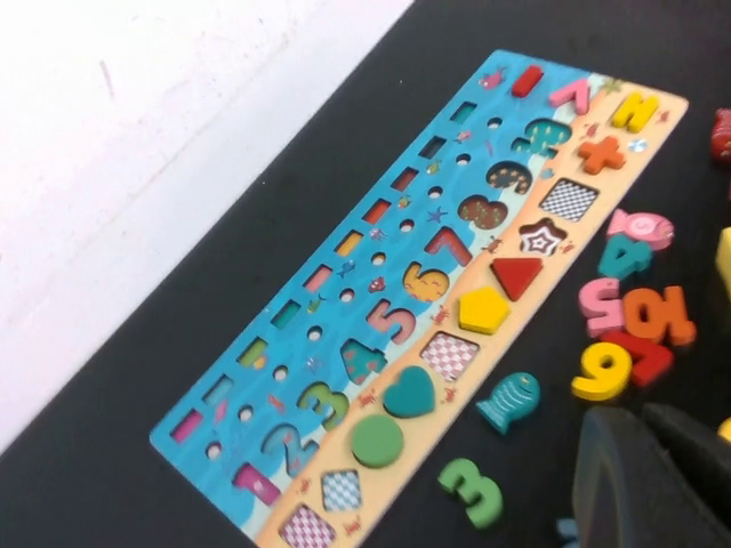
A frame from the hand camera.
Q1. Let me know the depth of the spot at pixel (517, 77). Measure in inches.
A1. Approx. 24.2 inches

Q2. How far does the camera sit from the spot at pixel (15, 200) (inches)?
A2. Approx. 19.1 inches

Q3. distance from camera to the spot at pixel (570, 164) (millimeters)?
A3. Approx. 537 millimeters

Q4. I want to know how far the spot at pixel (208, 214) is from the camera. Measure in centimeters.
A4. Approx. 61.6 centimeters

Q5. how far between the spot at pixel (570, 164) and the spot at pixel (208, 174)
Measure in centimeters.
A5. Approx. 29.9 centimeters

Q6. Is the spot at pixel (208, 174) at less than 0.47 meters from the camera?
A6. No

